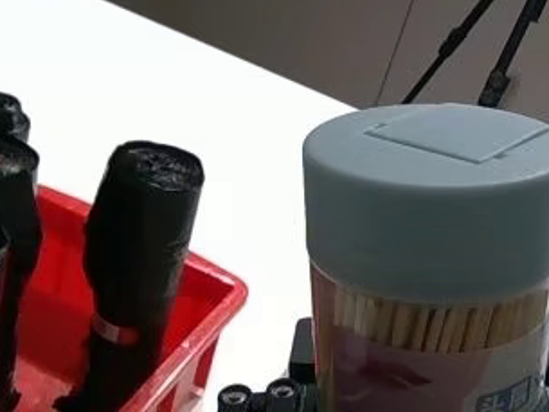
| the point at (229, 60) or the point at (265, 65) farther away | the point at (265, 65) |
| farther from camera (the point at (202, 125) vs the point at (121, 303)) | the point at (202, 125) |
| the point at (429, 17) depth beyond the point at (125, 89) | 120.4 cm |
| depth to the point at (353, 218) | 11.9 cm |
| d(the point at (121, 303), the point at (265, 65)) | 203.9 cm |
